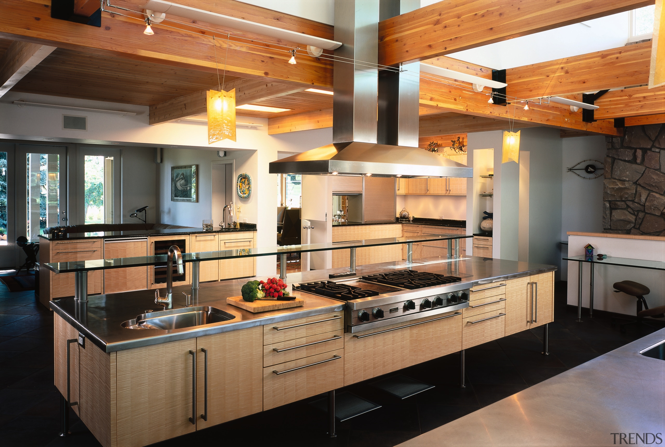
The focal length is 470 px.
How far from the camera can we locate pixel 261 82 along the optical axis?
4.86 m

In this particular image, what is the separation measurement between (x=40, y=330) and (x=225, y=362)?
12.4ft

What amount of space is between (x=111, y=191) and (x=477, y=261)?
8352 millimetres

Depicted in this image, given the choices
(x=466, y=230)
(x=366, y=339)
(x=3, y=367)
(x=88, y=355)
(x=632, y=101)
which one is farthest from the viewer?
(x=466, y=230)

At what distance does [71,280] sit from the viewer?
5.96m

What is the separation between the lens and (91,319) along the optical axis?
2.56 metres

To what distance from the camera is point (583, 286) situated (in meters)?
6.65

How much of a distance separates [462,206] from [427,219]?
84 centimetres

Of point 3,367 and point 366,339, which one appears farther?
point 3,367

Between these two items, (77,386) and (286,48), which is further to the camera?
(286,48)

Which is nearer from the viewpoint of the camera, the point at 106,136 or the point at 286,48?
the point at 286,48

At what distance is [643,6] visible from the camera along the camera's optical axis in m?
2.36

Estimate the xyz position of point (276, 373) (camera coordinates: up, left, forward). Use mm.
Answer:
(-871, 322, 2727)

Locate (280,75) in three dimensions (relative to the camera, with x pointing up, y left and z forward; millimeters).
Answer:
(1157, 406, 3688)

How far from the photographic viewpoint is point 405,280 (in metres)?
3.66

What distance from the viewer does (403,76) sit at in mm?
3844

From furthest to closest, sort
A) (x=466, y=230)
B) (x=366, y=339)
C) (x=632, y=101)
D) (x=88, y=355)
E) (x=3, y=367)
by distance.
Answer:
(x=466, y=230) > (x=632, y=101) > (x=3, y=367) > (x=366, y=339) > (x=88, y=355)

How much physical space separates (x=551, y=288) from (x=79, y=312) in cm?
416

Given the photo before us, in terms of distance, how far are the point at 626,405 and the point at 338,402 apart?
2292mm

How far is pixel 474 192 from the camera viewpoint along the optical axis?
25.5ft

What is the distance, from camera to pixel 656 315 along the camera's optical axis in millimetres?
5809

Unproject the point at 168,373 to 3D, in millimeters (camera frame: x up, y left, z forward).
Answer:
(-746, 817, 2346)

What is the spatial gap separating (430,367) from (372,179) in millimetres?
5919
